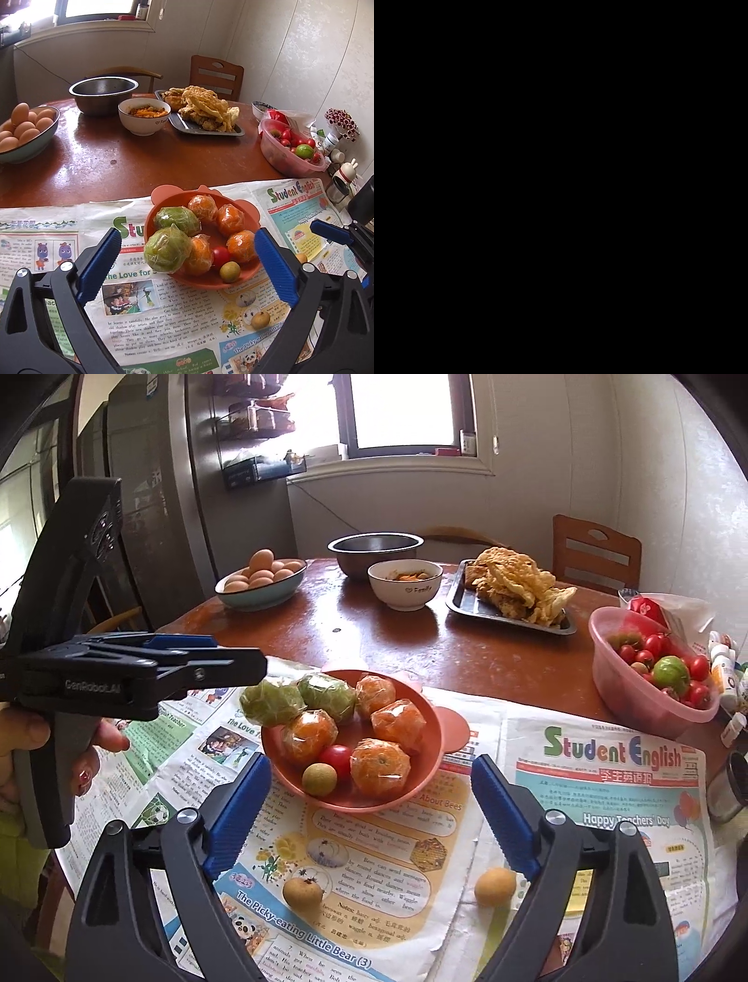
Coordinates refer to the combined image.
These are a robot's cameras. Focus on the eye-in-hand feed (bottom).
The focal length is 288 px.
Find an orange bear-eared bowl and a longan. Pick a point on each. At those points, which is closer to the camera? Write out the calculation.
Orange bear-eared bowl: pixel (454, 730), depth ≈ 21.5 cm
Longan: pixel (319, 779), depth ≈ 18.0 cm
Comparison: 18.0 < 21.5
Answer: longan
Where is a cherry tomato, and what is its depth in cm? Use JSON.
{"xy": [337, 758], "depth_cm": 20.1}
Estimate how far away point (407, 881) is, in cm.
15.1
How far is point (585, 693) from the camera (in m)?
0.263
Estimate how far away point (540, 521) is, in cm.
92.9
